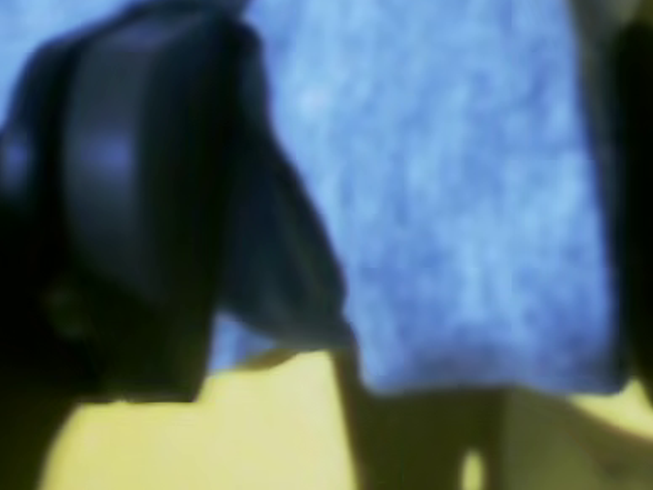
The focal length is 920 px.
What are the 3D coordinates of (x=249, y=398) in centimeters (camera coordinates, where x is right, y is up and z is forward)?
(-1.1, -2.3, 14.6)

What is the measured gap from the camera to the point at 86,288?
0.089 m

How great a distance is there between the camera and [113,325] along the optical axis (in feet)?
0.301

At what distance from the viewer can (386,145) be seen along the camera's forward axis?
0.093 m

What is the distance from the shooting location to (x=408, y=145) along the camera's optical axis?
92 millimetres

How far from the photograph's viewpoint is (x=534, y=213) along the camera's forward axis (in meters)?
0.089

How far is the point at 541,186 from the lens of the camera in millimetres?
89

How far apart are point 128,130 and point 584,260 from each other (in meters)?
0.044

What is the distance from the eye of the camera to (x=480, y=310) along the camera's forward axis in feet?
0.300

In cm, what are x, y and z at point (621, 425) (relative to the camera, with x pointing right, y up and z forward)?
(3.8, -2.3, 12.0)

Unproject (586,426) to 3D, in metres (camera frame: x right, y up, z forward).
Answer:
(0.034, -0.023, 0.122)

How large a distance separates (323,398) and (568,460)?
36mm

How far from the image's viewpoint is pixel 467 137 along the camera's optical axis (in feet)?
0.297

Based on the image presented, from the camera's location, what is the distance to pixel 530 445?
0.412 feet
